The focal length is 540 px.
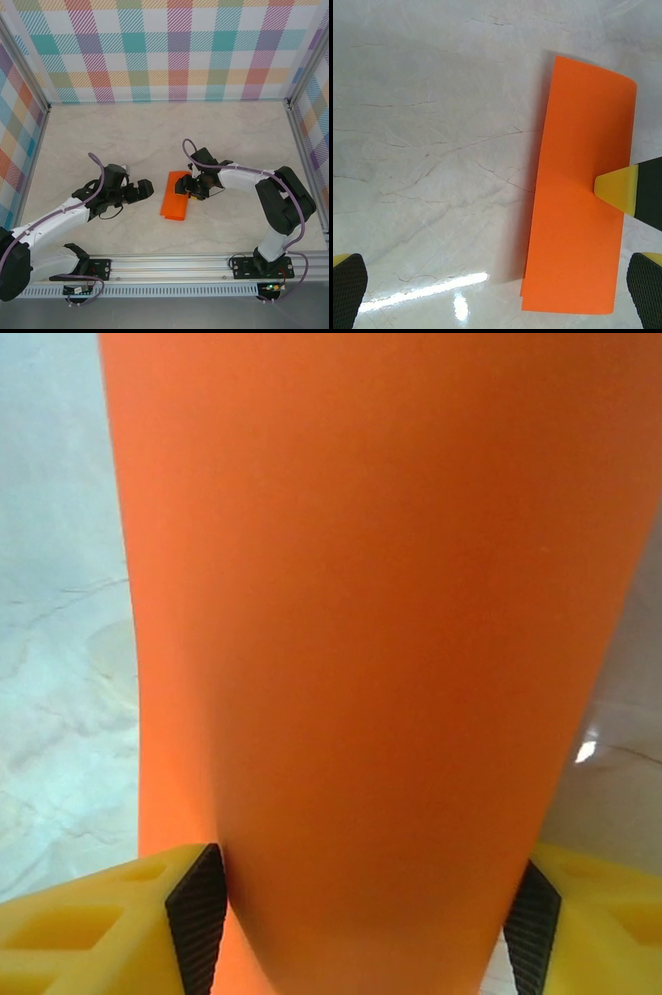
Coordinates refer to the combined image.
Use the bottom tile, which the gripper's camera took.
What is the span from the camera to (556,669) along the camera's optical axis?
7.3 cm

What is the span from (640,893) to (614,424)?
0.06 meters

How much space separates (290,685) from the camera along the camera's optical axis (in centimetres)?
8.7

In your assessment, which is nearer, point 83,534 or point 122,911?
point 122,911

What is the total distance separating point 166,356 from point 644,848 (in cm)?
10.8

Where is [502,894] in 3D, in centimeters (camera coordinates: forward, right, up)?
(8.6, 2.8, -3.7)

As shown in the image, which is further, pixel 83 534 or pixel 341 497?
pixel 83 534

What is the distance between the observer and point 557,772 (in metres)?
0.08

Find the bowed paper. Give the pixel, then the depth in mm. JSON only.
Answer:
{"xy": [386, 609], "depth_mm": 77}

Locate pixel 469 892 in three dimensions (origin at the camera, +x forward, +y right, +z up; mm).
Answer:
(86, 22, -37)

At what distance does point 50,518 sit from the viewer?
5.63 inches

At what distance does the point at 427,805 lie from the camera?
0.270 feet

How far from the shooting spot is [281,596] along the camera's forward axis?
0.08 m

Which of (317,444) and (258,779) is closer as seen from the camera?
(317,444)

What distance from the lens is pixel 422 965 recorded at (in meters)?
0.09

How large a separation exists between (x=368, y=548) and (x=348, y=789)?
3.8 cm

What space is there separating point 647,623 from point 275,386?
0.06m

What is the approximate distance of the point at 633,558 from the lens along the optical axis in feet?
0.22
